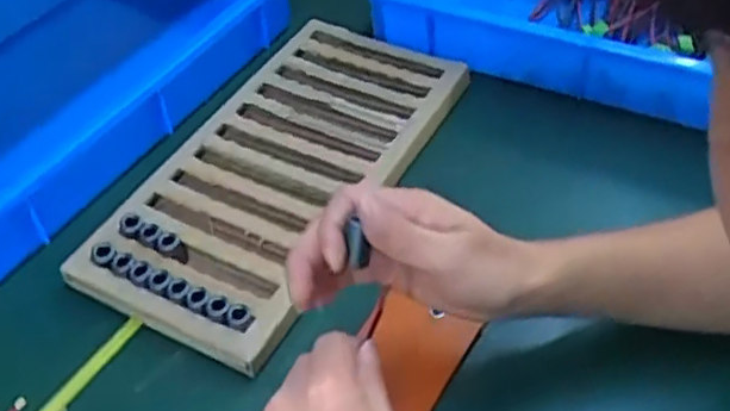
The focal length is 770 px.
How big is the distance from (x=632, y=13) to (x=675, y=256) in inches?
13.71

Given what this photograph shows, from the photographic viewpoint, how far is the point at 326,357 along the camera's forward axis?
394 mm

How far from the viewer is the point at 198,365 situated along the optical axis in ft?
1.769

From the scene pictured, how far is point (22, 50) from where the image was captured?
85.2 cm

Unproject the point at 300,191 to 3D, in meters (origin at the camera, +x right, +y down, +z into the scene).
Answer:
(-0.052, -0.012, 0.624)

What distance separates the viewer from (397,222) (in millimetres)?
420

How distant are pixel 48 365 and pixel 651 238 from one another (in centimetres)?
41.5

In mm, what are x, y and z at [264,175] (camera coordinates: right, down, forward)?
(-83, -25, 634)

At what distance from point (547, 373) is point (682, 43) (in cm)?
33.1

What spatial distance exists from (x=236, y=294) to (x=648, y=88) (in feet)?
1.290

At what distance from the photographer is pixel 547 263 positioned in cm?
45.9

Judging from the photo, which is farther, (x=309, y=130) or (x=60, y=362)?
(x=309, y=130)

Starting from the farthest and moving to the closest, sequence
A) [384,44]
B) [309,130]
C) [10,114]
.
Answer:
[10,114]
[384,44]
[309,130]

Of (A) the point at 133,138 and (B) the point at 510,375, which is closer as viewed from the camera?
(B) the point at 510,375

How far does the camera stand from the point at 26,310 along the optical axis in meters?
0.559

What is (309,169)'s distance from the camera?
0.636m

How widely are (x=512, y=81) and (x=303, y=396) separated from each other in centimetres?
43.3

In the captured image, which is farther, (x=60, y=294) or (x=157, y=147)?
(x=157, y=147)

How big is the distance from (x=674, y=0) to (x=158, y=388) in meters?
0.573

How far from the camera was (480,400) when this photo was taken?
1.688ft

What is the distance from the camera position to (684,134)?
65.3cm

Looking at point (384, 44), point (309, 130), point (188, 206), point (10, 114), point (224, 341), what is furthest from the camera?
point (10, 114)

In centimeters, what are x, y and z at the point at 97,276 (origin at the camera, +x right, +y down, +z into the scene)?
(-19.5, 5.2, 55.7)
